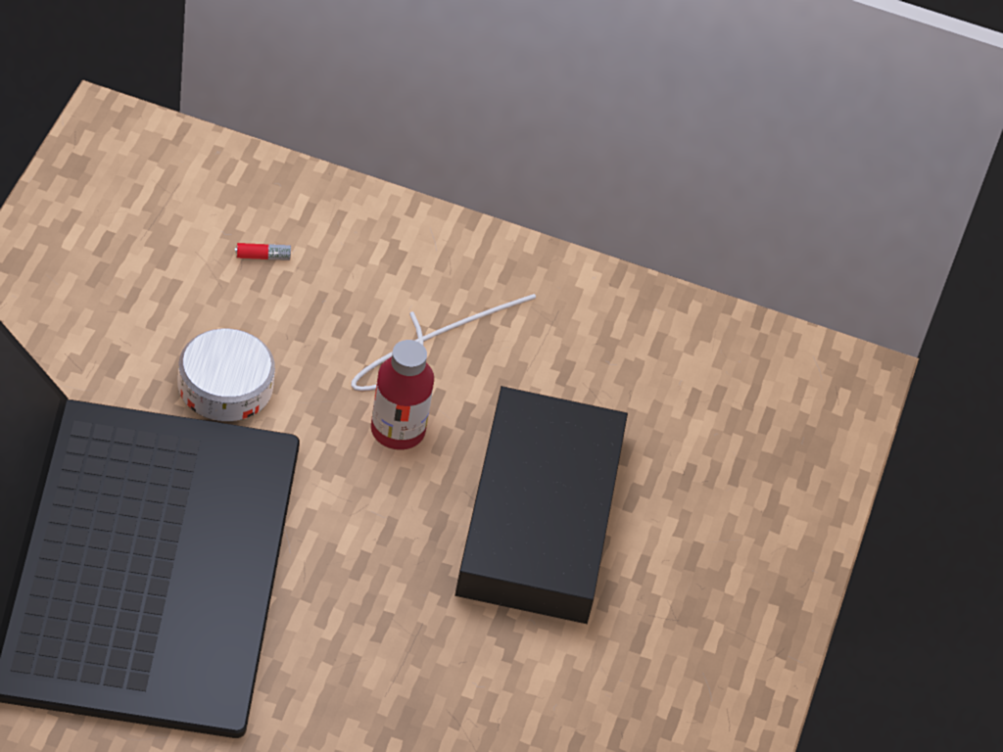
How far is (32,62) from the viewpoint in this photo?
13.098 feet

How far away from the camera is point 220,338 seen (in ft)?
8.22

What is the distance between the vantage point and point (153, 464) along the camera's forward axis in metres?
2.44

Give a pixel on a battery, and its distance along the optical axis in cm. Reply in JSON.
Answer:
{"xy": [262, 252], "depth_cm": 260.5}

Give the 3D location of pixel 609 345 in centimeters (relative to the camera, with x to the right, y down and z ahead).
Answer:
(10.0, -2.9, 260.2)

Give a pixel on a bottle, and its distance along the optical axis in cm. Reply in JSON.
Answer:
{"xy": [403, 397], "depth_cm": 243.7}

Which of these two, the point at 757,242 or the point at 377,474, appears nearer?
the point at 377,474

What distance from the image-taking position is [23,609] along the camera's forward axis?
91.55 inches

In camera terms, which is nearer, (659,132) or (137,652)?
(137,652)

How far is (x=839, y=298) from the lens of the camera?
3051 millimetres

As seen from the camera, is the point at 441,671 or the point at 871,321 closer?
the point at 441,671

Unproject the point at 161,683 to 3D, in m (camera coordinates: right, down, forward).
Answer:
(-0.278, 0.252, 2.296)

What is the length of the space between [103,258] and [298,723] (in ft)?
1.73

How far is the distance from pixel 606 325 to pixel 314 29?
59.1 cm

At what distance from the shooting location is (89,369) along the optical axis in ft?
8.23

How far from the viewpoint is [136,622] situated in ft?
7.64

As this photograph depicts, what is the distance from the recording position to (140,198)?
2.65 metres

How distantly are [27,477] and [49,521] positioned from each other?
0.04m

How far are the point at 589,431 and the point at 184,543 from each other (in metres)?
0.37
